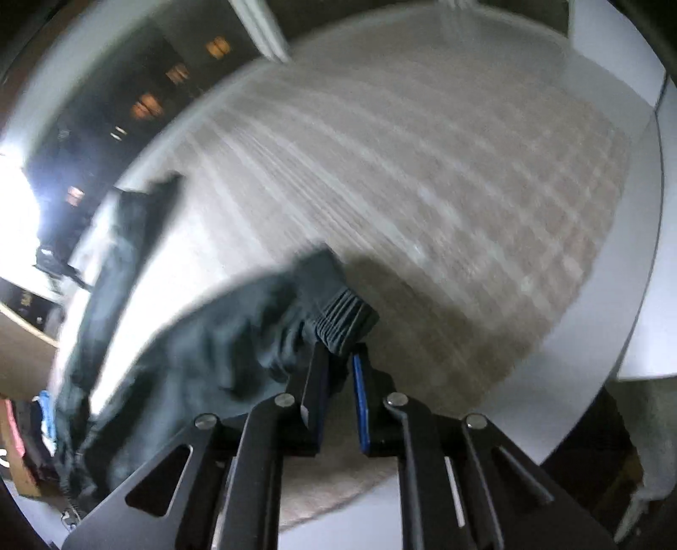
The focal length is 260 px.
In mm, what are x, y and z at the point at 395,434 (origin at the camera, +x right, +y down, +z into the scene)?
(17, 46, 67)

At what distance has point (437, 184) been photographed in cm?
20.6

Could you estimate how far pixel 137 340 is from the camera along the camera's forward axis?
253 mm

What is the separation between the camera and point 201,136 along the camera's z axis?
38.7cm

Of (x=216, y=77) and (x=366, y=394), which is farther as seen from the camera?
(x=216, y=77)

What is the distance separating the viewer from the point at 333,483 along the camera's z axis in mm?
148

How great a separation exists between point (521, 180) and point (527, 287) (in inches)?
4.13

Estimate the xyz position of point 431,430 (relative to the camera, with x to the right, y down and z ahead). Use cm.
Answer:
(2.7, 4.3, 6.3)

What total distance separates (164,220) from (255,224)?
190 millimetres

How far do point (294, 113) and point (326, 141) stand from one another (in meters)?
0.104

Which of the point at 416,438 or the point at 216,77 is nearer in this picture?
the point at 416,438

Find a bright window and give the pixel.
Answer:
(13, 211)

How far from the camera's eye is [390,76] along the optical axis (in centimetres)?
28.9

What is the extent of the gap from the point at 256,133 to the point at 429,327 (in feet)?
1.115

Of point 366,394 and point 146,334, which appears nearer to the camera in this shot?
point 366,394

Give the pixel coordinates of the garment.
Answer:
(190, 360)

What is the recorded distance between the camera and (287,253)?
225 mm

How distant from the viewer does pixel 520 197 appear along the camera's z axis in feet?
0.577

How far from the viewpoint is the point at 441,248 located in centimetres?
18.5

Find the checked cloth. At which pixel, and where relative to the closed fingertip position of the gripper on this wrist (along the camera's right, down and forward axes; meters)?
[444, 190], offset (0.090, -0.116, 0.073)
